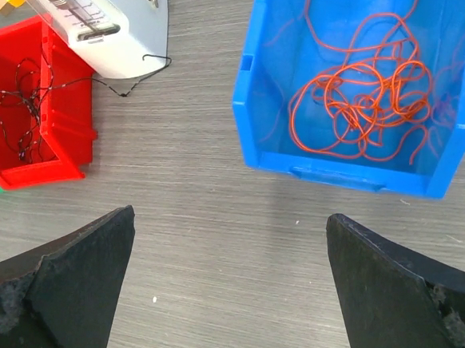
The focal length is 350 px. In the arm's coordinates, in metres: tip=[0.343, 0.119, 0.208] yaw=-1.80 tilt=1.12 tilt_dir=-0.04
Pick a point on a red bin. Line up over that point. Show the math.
Red bin: at (13, 52)
Where the gripper would land: (301, 235)
Error right in the picture ≈ -0.339 m
Error up in the picture ≈ 0.223 m
Picture right, in the arm's axes = (cos(yaw), sin(yaw)) = (cos(-1.80), sin(-1.80)) = (-0.227, -0.974)
Picture up, in the arm's axes = (-sin(yaw), cos(yaw)) = (0.974, -0.227)
Move = error right × picture right + error up × picture up = -0.339 × (-0.227, -0.974) + 0.223 × (0.974, -0.227) = (0.294, 0.280) m
Target = tip + move = (0.343, 0.119) + (0.294, 0.280) = (0.637, 0.399) m
Length of the move = √(0.294² + 0.280²) = 0.406 m
Already lined up (within 0.02 m)? 0.406 ≥ 0.02, so no
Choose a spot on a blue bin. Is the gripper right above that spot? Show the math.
Blue bin: at (284, 60)
Where the gripper would land: (301, 235)
Error right in the picture ≈ -0.003 m
Error up in the picture ≈ 0.152 m
Picture right, in the arm's axes = (cos(yaw), sin(yaw)) = (cos(-1.80), sin(-1.80)) = (-0.227, -0.974)
Picture up, in the arm's axes = (-sin(yaw), cos(yaw)) = (0.974, -0.227)
Move = error right × picture right + error up × picture up = -0.003 × (-0.227, -0.974) + 0.152 × (0.974, -0.227) = (0.149, -0.032) m
Target = tip + move = (0.343, 0.119) + (0.149, -0.032) = (0.492, 0.087) m
Length of the move = √(0.149² + (-0.032)²) = 0.152 m
Lined up (within 0.02 m)? 0.152 ≥ 0.02, so no
